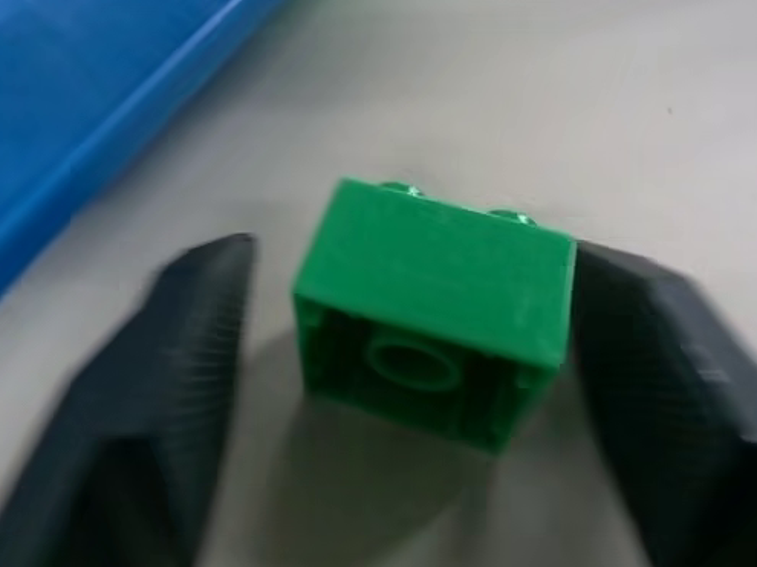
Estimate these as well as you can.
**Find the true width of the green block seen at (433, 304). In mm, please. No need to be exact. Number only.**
34

